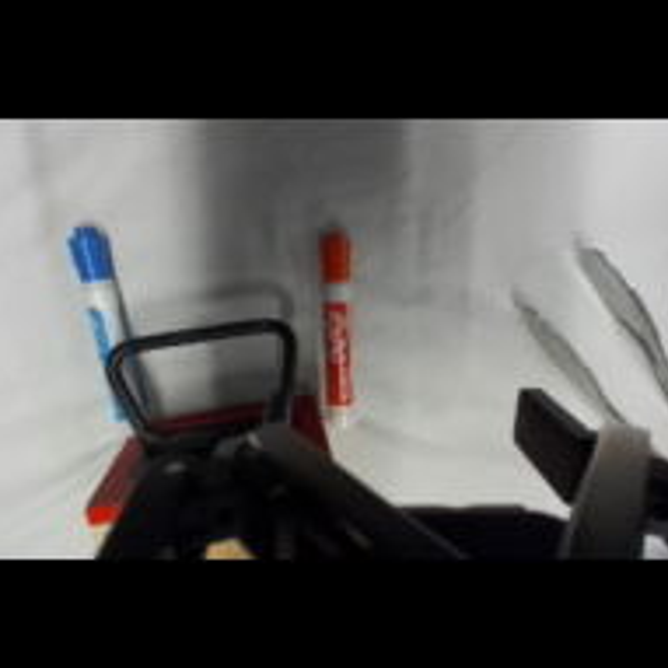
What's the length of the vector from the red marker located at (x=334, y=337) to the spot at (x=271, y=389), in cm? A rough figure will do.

They're about 6 cm apart.

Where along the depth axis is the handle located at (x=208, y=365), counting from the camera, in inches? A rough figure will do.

11 in or so.

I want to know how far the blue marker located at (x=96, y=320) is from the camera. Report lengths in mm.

It's 238 mm away.

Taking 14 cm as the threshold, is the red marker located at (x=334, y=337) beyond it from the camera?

yes

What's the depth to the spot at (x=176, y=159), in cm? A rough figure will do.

Maybe 24 cm.

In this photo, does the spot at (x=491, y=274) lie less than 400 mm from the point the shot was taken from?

yes

